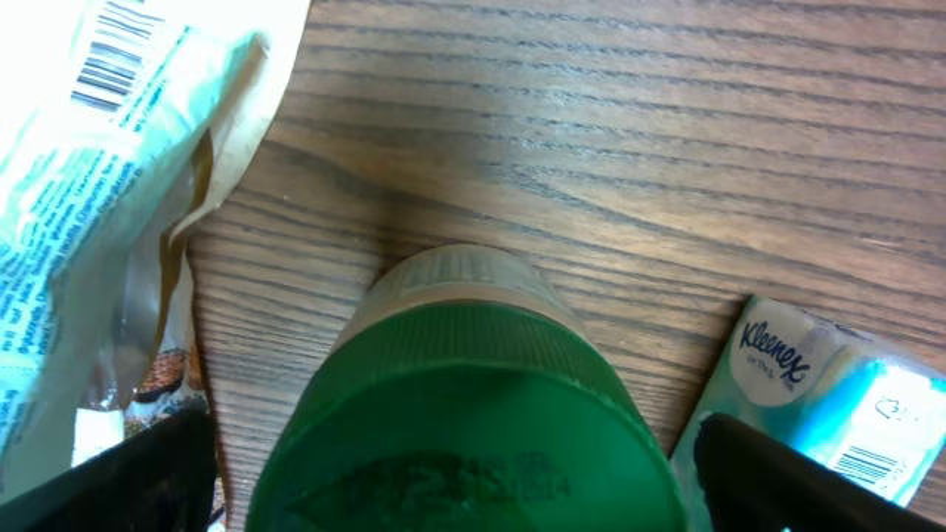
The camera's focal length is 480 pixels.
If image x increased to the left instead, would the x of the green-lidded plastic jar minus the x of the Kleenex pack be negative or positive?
positive

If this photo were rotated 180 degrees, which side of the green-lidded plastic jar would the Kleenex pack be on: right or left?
left

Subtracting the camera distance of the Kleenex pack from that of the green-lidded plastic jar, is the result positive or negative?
negative

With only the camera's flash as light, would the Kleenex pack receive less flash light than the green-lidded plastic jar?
yes

